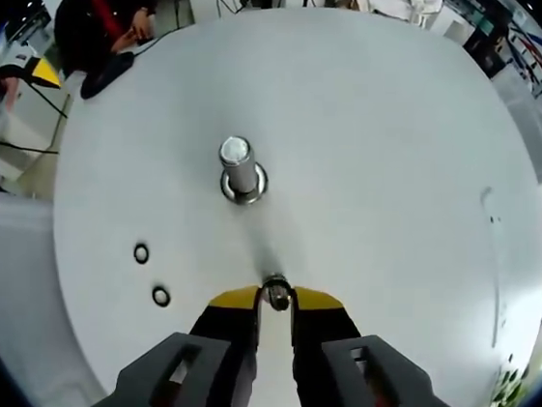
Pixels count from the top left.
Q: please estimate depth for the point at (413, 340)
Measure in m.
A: approx. 0.134 m
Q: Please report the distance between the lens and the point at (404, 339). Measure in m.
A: approx. 0.135 m
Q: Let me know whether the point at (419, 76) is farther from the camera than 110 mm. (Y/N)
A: Y
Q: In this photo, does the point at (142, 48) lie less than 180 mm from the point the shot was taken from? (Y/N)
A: N
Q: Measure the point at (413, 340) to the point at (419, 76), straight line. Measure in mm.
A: approx. 369 mm
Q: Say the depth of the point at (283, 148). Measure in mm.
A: approx. 177 mm
